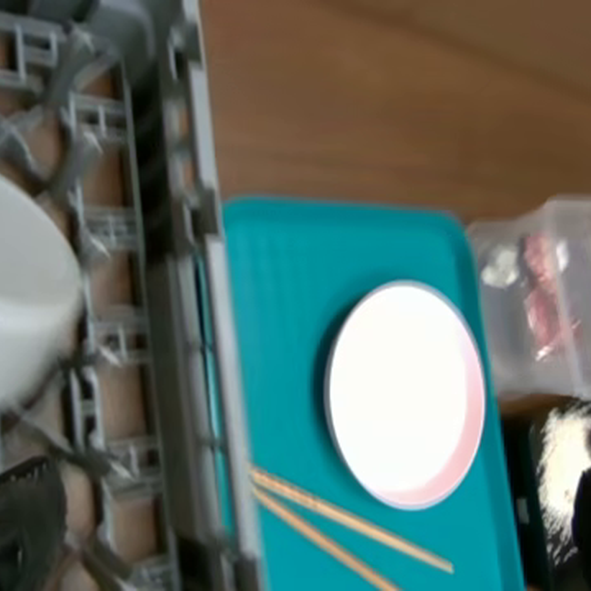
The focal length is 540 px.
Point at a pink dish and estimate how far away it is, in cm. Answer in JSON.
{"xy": [406, 370], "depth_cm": 47.6}
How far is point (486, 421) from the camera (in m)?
0.529
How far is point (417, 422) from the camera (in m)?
0.474
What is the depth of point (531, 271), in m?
0.540
